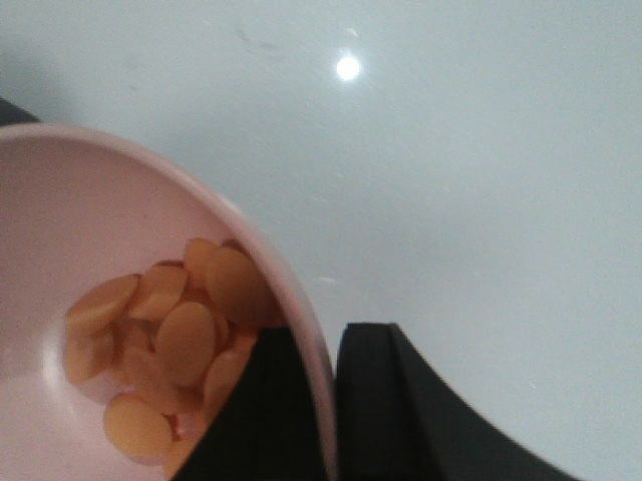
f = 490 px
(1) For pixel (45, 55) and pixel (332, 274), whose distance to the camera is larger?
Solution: Pixel (45, 55)
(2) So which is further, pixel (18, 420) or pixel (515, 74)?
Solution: Pixel (515, 74)
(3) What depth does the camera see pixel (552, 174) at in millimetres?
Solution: 257 millimeters
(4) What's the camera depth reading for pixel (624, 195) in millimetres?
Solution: 249 millimeters
